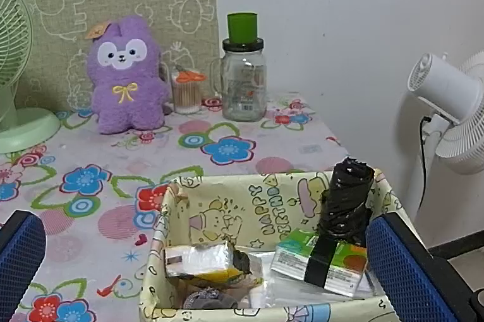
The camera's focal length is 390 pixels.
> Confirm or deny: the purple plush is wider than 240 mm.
No
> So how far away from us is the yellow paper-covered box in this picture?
343 mm
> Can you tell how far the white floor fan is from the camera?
658 mm
